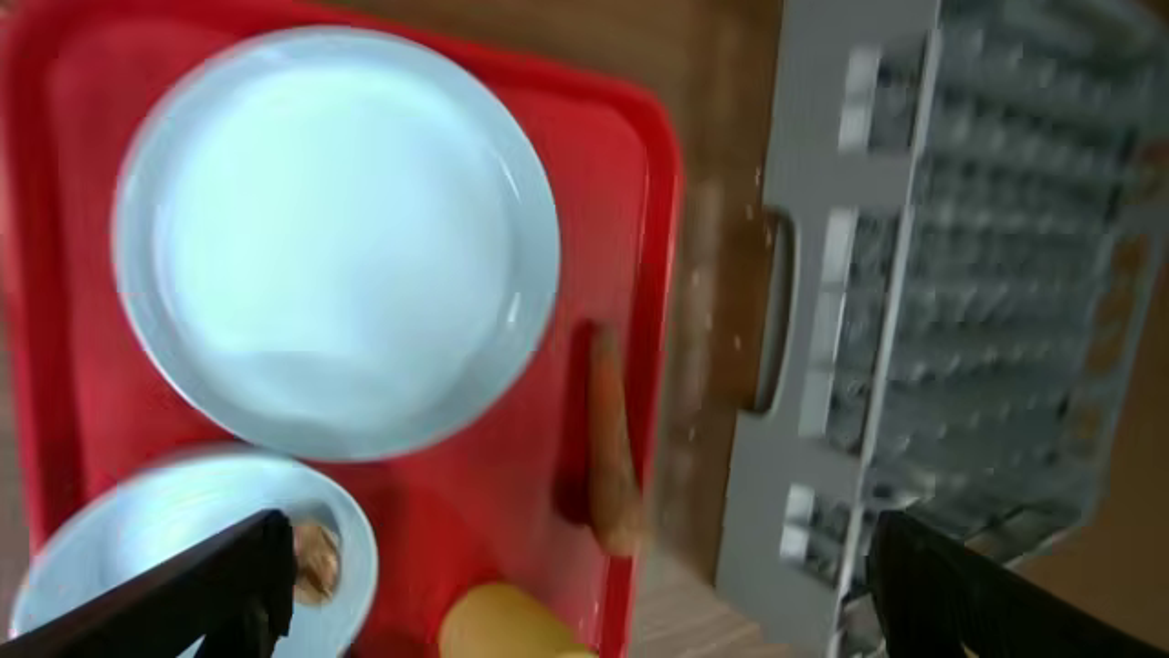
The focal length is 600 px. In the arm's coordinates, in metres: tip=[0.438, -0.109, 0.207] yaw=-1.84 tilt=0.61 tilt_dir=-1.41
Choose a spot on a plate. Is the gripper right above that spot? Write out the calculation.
Plate: at (338, 234)
Spot straight below the gripper: (332, 319)
Error right in the image ≈ 0.005 m
Error up in the image ≈ 0.039 m
Image right, in the arm's axes = (cos(yaw), sin(yaw)) = (cos(-1.84), sin(-1.84)) = (-0.266, -0.964)
Image up, in the arm's axes = (-sin(yaw), cos(yaw)) = (0.964, -0.266)
Move = error right × image right + error up × image up = 0.005 × (-0.266, -0.964) + 0.039 × (0.964, -0.266) = (0.036, -0.015) m
New position = tip + move = (0.438, -0.109) + (0.036, -0.015) = (0.474, -0.124) m
Distance to move = √(0.036² + (-0.015)²) = 0.039 m
Lined up (within 0.02 m)? 0.039 ≥ 0.02, so no
